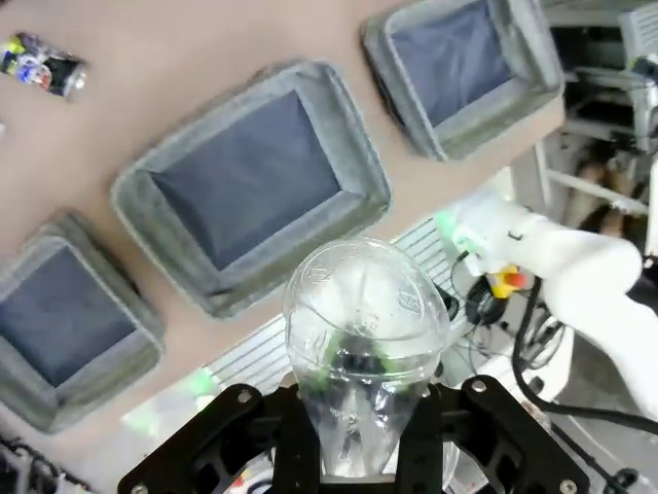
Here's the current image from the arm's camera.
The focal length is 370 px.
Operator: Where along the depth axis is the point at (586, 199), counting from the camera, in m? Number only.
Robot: 2.037
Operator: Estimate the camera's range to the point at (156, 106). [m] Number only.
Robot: 0.386
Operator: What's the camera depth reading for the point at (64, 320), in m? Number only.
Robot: 0.425
